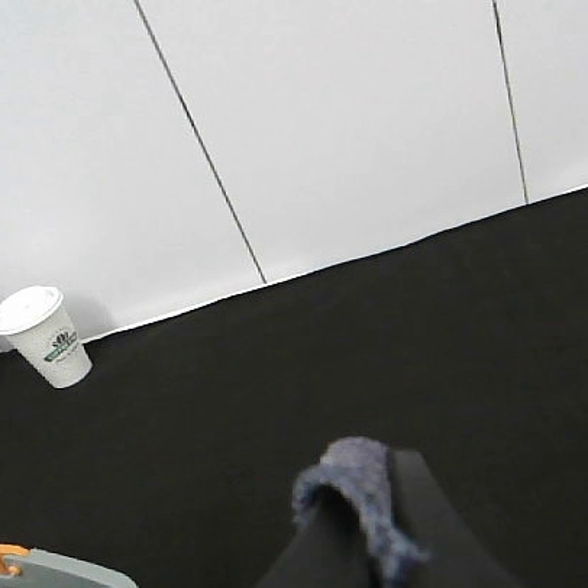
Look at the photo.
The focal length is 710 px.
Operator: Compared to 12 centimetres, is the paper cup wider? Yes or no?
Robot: no
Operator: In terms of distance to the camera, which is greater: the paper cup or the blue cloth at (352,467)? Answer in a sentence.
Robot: Measured from the camera, the farther of the paper cup and the blue cloth at (352,467) is the paper cup.
